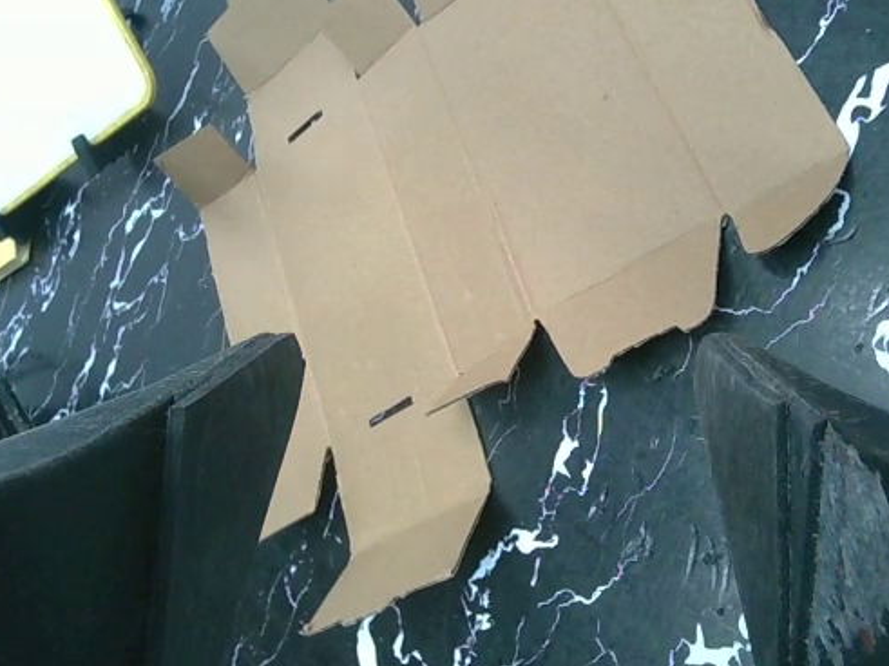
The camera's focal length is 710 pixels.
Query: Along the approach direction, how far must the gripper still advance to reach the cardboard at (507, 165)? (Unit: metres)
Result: 0.173 m.
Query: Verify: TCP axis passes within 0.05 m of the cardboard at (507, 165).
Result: No.
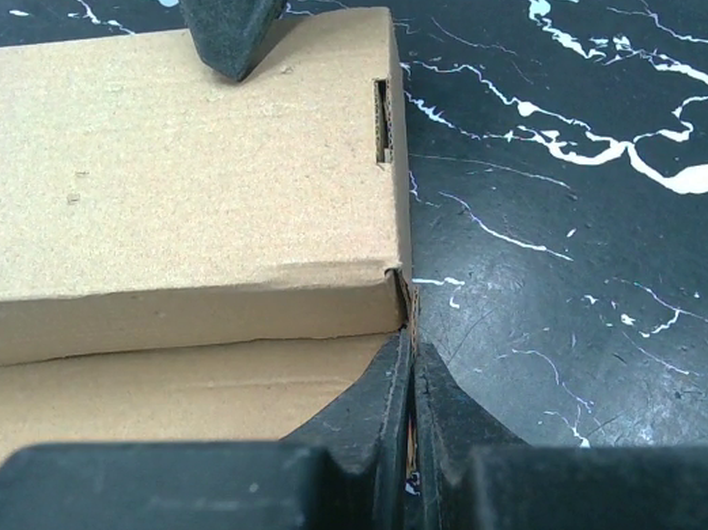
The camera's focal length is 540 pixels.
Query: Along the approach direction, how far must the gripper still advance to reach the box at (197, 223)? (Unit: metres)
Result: 0.020 m.
